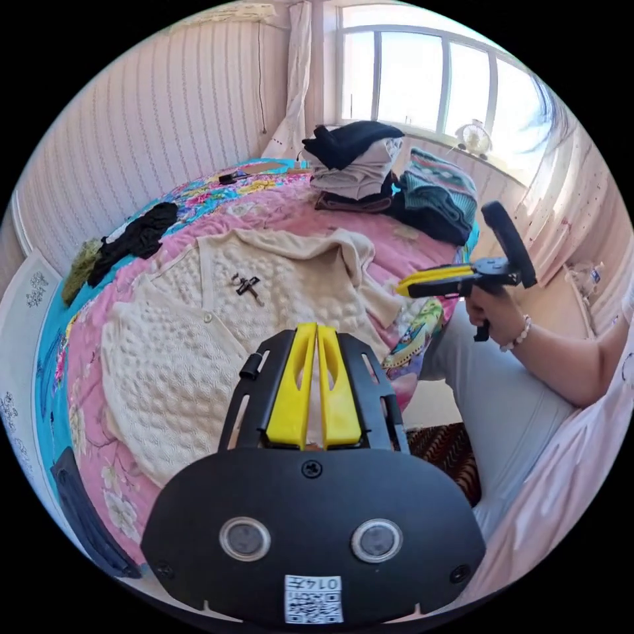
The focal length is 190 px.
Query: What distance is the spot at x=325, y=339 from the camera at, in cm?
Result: It's 11.1 centimeters away.
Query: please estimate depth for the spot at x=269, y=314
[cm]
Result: I'd estimate 32.5 centimeters.
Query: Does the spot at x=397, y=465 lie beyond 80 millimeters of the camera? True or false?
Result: False
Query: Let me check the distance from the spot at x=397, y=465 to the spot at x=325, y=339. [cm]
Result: Around 7.7 centimeters, point to point.
